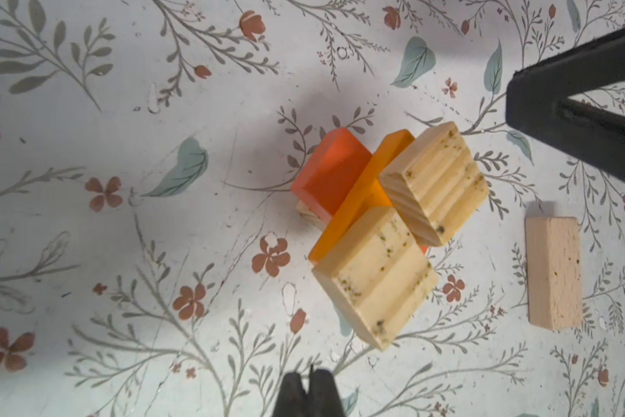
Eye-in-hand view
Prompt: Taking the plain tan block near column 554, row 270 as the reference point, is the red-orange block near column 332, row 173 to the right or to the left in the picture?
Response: left

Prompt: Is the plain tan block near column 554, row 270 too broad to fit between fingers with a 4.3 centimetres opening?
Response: nope

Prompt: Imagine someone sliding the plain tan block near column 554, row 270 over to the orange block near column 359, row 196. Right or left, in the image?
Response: left

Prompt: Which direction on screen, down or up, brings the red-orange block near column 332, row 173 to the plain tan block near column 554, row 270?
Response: down

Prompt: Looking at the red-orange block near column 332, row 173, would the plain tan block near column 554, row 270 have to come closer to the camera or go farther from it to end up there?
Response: closer

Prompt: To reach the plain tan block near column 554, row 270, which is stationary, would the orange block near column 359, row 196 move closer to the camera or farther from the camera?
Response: farther

